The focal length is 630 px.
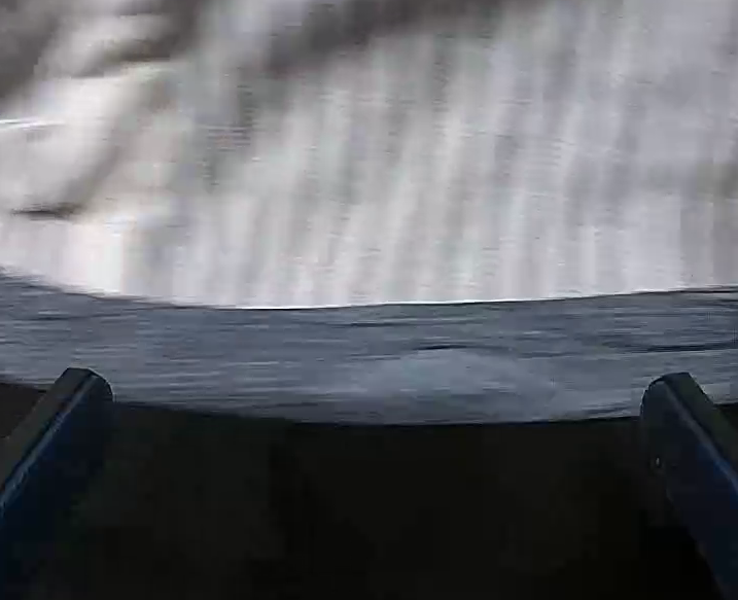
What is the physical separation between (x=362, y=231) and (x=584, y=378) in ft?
0.28

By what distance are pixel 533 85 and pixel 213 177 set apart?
113 mm

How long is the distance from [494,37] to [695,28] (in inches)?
2.52

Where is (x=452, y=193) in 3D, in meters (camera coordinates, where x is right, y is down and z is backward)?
(0.027, -0.034, -0.202)

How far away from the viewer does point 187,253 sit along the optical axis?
223mm

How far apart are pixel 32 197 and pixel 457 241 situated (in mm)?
164

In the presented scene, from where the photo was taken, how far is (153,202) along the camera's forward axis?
22.6cm

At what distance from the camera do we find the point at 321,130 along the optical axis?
20.1 cm

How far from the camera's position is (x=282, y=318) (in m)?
0.21

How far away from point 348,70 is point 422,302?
77 millimetres

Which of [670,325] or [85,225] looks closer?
[670,325]

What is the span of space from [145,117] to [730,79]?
7.98 inches

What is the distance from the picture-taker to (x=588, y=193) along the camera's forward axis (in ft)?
0.64

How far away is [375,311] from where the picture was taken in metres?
0.20

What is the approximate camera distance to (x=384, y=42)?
0.17 metres

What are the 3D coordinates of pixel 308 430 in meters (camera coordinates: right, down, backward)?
(-0.018, 0.040, -0.188)

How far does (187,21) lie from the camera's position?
0.18 meters

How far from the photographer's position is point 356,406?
189mm

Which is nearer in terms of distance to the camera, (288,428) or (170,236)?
(288,428)

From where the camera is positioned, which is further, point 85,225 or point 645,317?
point 85,225

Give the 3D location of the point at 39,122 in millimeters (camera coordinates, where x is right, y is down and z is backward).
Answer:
(-134, -67, -225)
